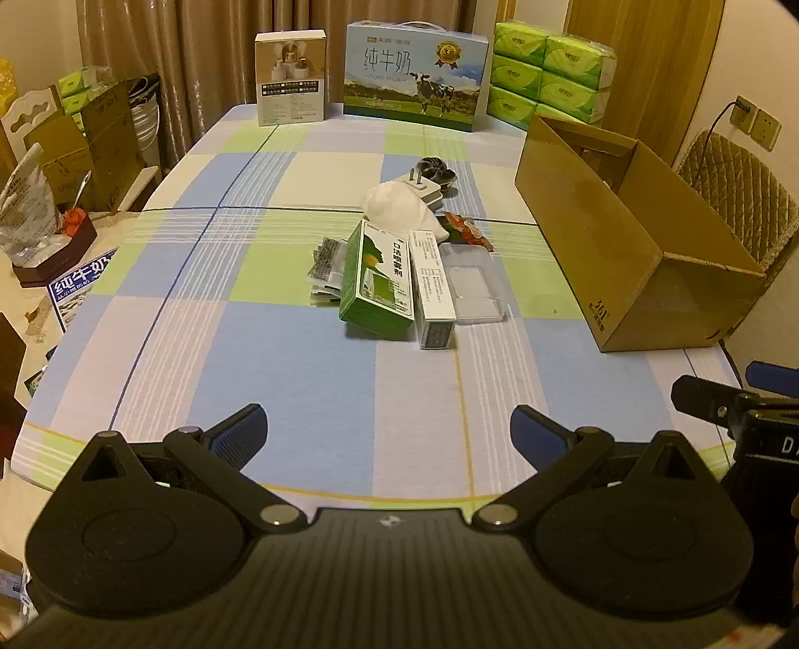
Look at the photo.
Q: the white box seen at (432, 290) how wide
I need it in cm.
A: 3 centimeters
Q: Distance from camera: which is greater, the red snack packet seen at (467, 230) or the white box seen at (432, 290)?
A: the red snack packet
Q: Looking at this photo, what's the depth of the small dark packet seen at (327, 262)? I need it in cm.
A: 35 centimeters
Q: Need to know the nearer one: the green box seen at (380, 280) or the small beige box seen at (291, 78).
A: the green box
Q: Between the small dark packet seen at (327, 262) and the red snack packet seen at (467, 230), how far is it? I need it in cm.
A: 16 centimeters
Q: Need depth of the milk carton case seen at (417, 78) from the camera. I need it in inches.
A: 24 inches
